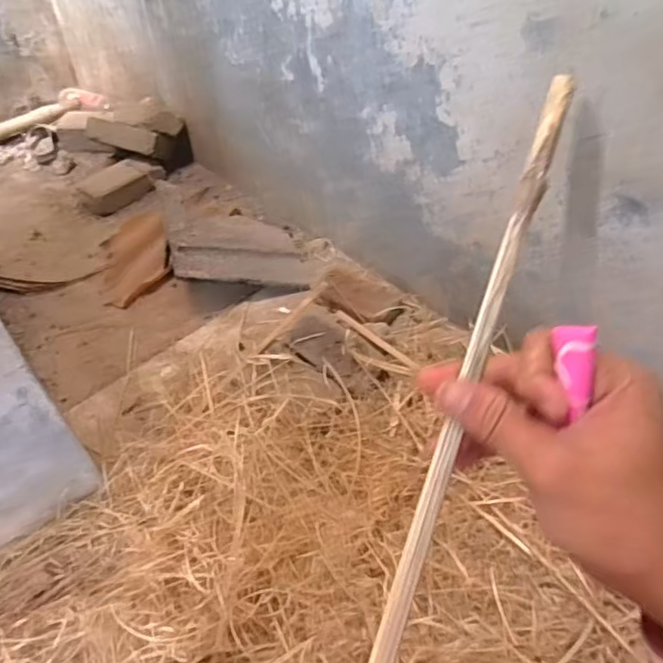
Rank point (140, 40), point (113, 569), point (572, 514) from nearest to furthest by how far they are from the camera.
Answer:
1. point (572, 514)
2. point (113, 569)
3. point (140, 40)

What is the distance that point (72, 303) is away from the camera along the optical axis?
50.41 inches

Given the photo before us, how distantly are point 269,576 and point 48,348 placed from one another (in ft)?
2.28

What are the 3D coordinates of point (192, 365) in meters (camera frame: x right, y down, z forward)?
(-0.262, 0.065, 1.113)

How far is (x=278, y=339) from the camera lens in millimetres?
1104

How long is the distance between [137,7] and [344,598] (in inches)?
54.94

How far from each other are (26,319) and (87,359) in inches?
7.85

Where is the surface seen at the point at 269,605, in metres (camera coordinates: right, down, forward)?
(-0.082, 0.367, 0.789)

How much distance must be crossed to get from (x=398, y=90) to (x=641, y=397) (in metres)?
0.85

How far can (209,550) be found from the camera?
83.5 cm

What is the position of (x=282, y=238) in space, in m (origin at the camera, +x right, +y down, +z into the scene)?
(-0.112, -0.213, 1.356)

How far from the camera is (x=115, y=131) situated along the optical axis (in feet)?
4.91

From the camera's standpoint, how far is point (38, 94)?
71.05 inches

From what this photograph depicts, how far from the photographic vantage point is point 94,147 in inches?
64.62

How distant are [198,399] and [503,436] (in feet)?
2.69

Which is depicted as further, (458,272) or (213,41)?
(213,41)

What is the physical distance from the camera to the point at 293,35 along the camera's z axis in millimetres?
1098

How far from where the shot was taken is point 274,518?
84.3cm

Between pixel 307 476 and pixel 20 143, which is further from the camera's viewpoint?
pixel 20 143

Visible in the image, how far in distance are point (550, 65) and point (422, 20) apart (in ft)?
0.72

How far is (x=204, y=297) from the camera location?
50.20 inches

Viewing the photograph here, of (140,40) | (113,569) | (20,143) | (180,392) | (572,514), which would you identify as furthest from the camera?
(20,143)

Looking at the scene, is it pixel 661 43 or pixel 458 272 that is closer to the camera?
pixel 661 43
